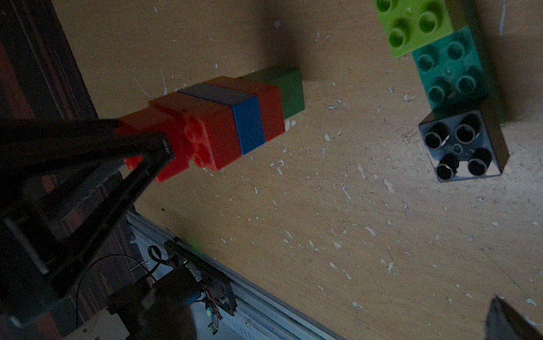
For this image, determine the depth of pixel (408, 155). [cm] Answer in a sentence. It's 20.1 cm away.
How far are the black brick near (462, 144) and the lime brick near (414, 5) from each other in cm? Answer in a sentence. It comes to 6.3 cm.
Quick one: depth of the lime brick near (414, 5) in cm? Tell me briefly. Somewhere near 12.5 cm.
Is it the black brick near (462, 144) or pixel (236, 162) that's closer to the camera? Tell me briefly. Looks like the black brick near (462, 144).
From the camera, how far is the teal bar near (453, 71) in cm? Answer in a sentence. Its depth is about 14.0 cm.
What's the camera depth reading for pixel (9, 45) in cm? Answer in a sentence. I'd say 70.4 cm.
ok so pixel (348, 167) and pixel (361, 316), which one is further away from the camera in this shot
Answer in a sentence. I think pixel (361, 316).
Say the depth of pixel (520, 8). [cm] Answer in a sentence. Pixel (520, 8) sits about 12.4 cm away.
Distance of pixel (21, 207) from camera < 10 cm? no
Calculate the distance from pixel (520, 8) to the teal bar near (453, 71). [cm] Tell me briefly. Estimated: 3.9 cm.
